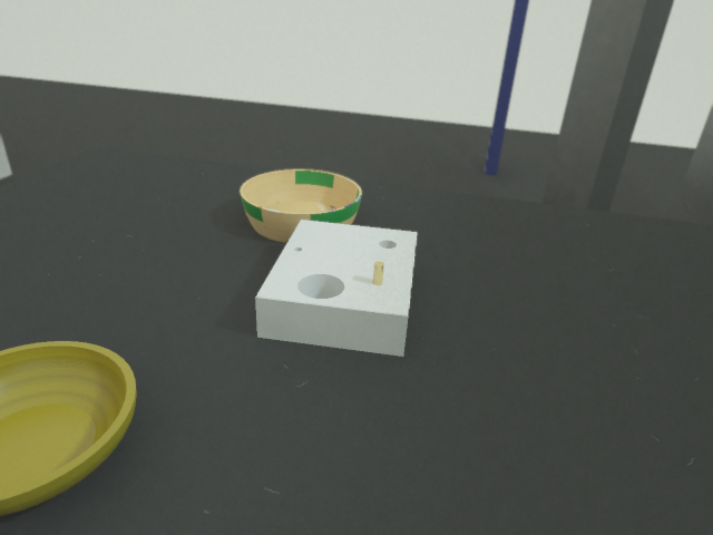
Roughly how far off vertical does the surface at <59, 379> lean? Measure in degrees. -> 46
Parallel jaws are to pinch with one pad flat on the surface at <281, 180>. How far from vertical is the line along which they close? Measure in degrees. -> 79
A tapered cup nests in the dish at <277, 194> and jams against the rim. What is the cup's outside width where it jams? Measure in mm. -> 91
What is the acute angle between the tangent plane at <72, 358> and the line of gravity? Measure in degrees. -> 18
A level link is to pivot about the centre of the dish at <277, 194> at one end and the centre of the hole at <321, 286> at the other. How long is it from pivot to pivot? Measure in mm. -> 144
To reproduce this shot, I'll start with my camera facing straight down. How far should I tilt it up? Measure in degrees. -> 61
